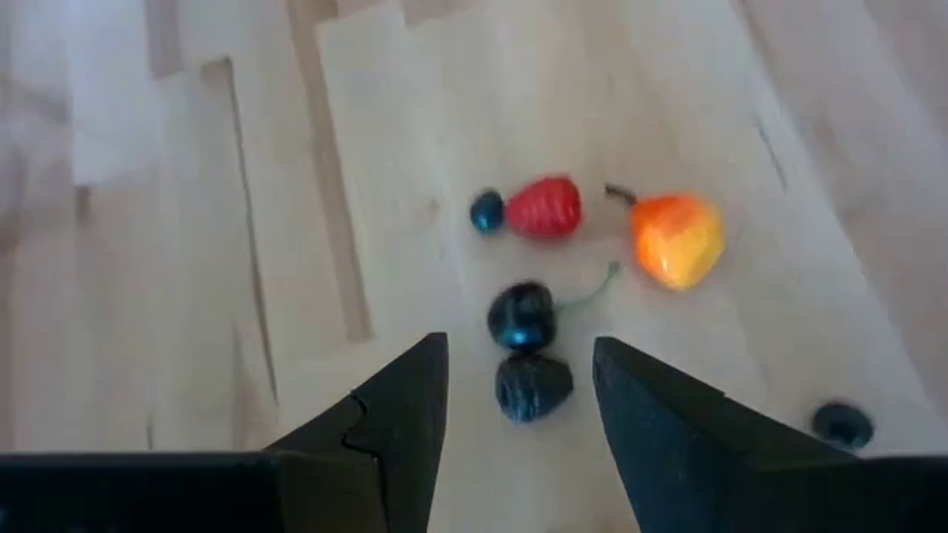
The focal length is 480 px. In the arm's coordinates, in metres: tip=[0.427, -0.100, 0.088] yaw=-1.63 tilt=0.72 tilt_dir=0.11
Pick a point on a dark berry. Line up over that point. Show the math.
Dark berry: pixel (529, 387)
Where the gripper would land: (533, 383)
Gap right in the image ≈ -0.002 m
Gap up in the image ≈ -0.001 m
Image right, in the arm's axes = (cos(yaw), sin(yaw)) = (cos(-1.63), sin(-1.63)) = (-0.059, -0.998)
Image up, in the arm's axes = (-sin(yaw), cos(yaw)) = (0.998, -0.059)
Move = gap right × image right + gap up × image up = -0.002 × (-0.059, -0.998) + (-0.001) × (0.998, -0.059) = (-0.001, 0.002) m
Goal = tip + move = (0.427, -0.100) + (-0.001, 0.002) = (0.426, -0.098) m
Distance to move = √((-0.001)² + 0.002²) = 0.002 m
Lined up to begin with (within 0.02 m)? 0.002 < 0.02, so yes
